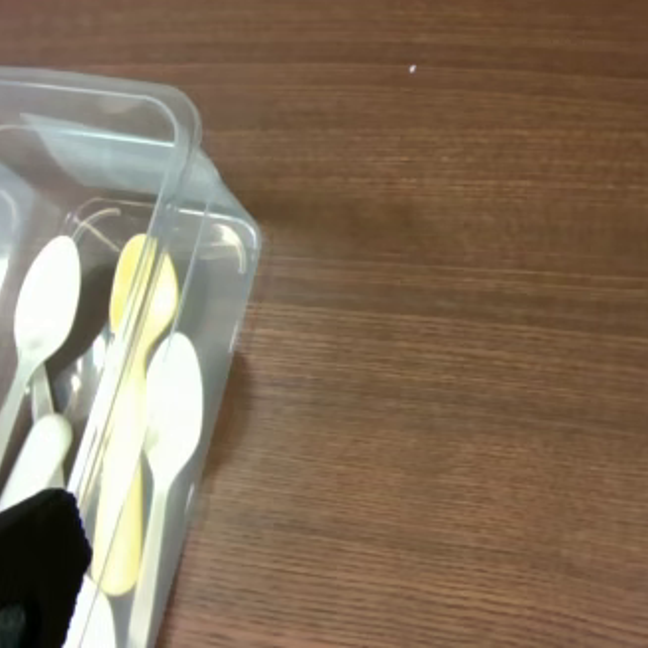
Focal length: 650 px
Ignoring sideways offset, the spoon located at <50, 288> is ahead of the fingertips along the tool axis by 8 inches.
From the hand's current position, the spoon located at <50, 288> is to the left.
The TCP must translate sideways to align with the yellow utensil, by 5 inches left.
